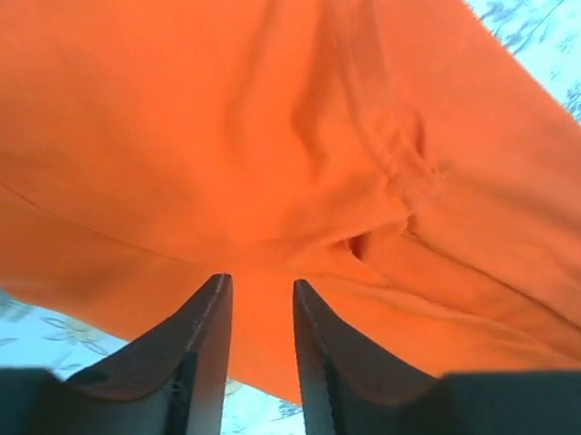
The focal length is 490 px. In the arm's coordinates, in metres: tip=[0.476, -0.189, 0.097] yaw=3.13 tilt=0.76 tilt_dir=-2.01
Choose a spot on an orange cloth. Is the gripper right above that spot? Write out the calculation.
Orange cloth: at (127, 112)
Spot straight below the gripper: (199, 237)
Offset right in the picture ~ -0.028 m
Offset up in the picture ~ 0.055 m
Picture right, in the arm's axes = (cos(yaw), sin(yaw)) = (cos(3.13), sin(3.13)) = (-1.000, 0.012)
Picture up, in the arm's axes = (-sin(yaw), cos(yaw)) = (-0.012, -1.000)
Move = offset right * picture right + offset up * picture up = -0.028 * (-1.000, 0.012) + 0.055 * (-0.012, -1.000) = (0.027, -0.055) m
Target = tip + move = (0.476, -0.189) + (0.027, -0.055) = (0.503, -0.244) m
Length of the move = sqrt(0.027**2 + (-0.055)**2) = 0.061 m
Lined up (within 0.02 m)? 0.061 >= 0.02, so no
